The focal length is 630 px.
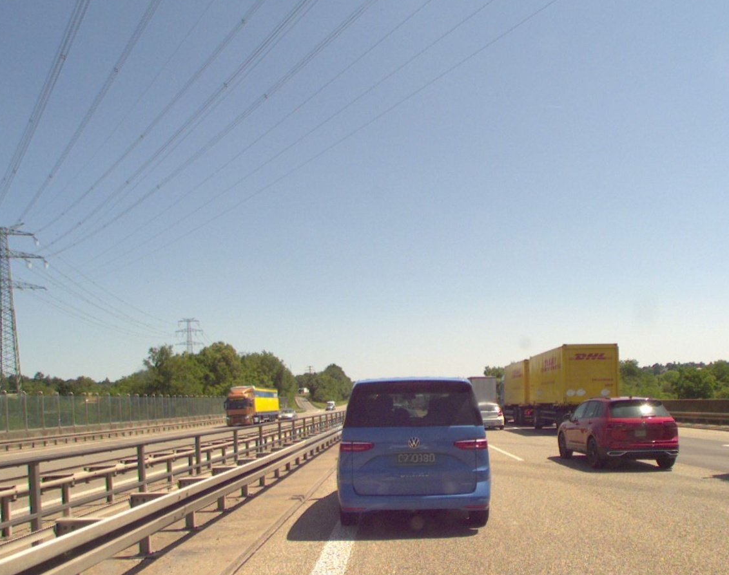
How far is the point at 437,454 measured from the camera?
7.04 metres

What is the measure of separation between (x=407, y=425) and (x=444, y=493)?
35.0 inches

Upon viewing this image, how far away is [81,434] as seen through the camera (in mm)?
44827

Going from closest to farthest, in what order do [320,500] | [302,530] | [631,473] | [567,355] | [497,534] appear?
[497,534] → [302,530] → [320,500] → [631,473] → [567,355]

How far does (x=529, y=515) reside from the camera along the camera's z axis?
786cm

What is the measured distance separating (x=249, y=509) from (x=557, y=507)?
4.38 metres

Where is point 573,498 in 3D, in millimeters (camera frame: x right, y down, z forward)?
(3271, 3228, 9178)

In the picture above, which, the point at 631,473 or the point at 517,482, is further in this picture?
the point at 631,473

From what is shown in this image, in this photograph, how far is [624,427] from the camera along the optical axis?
42.3 feet

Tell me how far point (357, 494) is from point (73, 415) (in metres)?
45.4

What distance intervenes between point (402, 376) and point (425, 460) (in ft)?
3.93

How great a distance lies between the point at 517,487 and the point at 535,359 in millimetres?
23583

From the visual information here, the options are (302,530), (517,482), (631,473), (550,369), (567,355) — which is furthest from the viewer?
(550,369)

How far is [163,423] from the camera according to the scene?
6363 centimetres

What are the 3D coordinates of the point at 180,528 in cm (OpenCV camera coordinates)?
(-219, 283, 718)

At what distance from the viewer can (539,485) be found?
10.7 metres

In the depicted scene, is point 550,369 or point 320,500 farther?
point 550,369

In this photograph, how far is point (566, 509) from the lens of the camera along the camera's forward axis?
8.24 meters

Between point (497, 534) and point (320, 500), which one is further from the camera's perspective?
point (320, 500)

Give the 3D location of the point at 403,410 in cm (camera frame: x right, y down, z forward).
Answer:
(51, 154, 773)

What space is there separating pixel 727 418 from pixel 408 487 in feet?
88.9

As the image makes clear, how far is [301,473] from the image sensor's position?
514 inches

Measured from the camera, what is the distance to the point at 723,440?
21.4m
